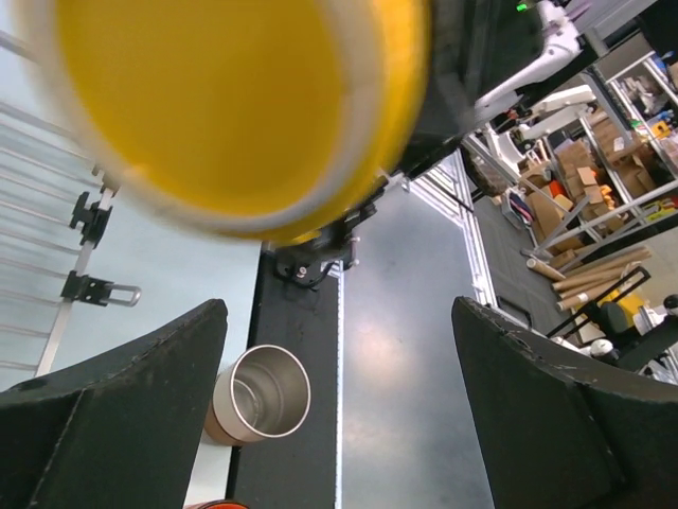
Please compare the point at (105, 488) and the point at (629, 137) and say which is nearer to the camera.
A) the point at (105, 488)
B) the point at (629, 137)
A
Estimate the distance from the camera to the point at (516, 202).
A) 423cm
B) 924cm
A
Which one's nearer, the point at (55, 467) or the point at (366, 300)?
A) the point at (366, 300)
B) the point at (55, 467)
B
distance camera the point at (450, 485)
A) 56cm
B) 40cm
A
From the camera's point of view, is the point at (236, 432) more than 70cm away?
A) No
B) Yes
A
Could you tell me how far apart the point at (366, 300) and the point at (450, 485) really are?
A) 55cm
B) 28cm
C) 7cm
D) 14cm
B
Please determine how far apart the point at (516, 202) and the point at (105, 488) are.
A) 1006cm
B) 458cm
B
